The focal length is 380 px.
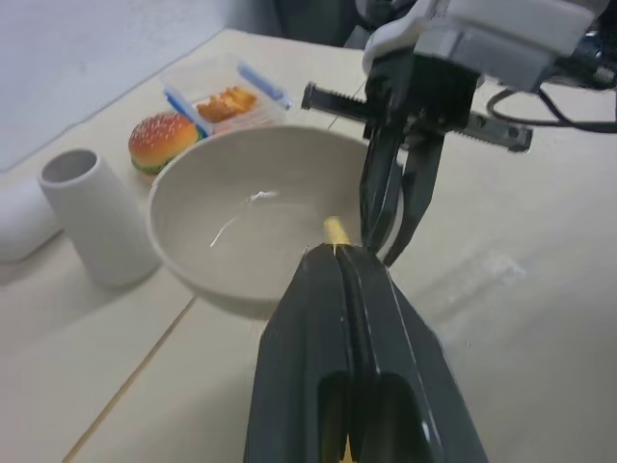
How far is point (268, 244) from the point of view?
214 millimetres

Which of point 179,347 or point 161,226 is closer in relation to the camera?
point 161,226

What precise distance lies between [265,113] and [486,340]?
0.369 meters

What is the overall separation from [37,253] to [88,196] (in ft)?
0.541

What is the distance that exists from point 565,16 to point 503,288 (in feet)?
0.951

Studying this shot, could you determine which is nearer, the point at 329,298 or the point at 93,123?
the point at 329,298

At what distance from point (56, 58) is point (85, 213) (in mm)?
380

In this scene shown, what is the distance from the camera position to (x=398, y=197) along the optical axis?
17.9cm

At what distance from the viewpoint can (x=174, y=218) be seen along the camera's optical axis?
196mm

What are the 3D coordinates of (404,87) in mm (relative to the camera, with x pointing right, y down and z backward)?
(41, -62, -161)

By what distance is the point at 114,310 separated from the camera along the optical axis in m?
0.349

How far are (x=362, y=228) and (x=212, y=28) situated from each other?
75.5 cm

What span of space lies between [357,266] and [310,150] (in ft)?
0.548

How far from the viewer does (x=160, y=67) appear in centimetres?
69.4

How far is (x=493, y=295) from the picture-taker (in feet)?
1.135

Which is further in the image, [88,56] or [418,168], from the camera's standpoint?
[88,56]

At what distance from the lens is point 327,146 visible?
226mm

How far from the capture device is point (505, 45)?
0.115 metres

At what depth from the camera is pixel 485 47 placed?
118mm

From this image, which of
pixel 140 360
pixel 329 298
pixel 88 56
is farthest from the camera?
pixel 88 56

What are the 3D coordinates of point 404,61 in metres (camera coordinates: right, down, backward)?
(0.041, -0.073, -0.159)

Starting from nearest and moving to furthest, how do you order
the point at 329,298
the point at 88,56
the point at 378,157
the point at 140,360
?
1. the point at 329,298
2. the point at 378,157
3. the point at 140,360
4. the point at 88,56

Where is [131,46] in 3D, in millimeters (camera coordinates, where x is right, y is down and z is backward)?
(-300, -315, -633)
